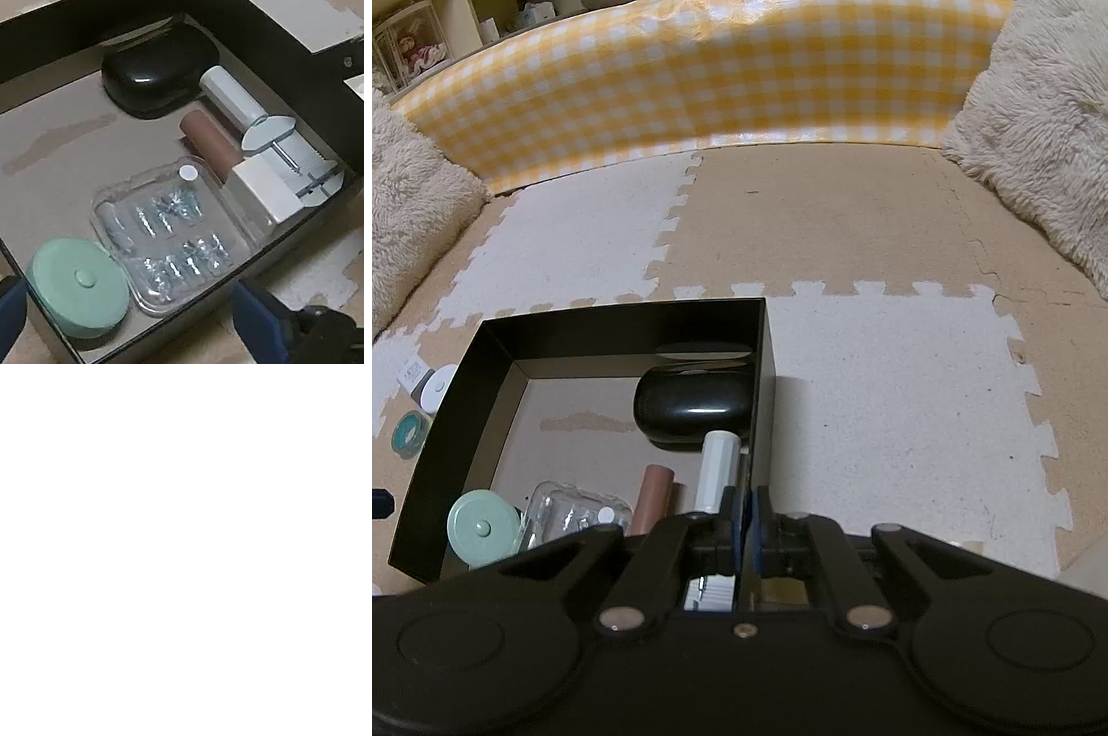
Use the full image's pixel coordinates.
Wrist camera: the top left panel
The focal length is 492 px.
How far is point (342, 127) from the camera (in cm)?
26.2
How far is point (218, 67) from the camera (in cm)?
30.0
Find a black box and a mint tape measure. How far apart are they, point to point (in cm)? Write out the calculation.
Black box: pixel (64, 35), depth ~ 28.5 cm
Mint tape measure: pixel (78, 288), depth ~ 21.5 cm
Gap across the image ~ 13.5 cm
Depth gap = 28.5 - 21.5 = 7.0 cm
Total distance = sqrt(gap across the image**2 + depth gap**2) = sqrt(13.5**2 + 7.0**2) = 15.2 cm
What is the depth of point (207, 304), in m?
0.201
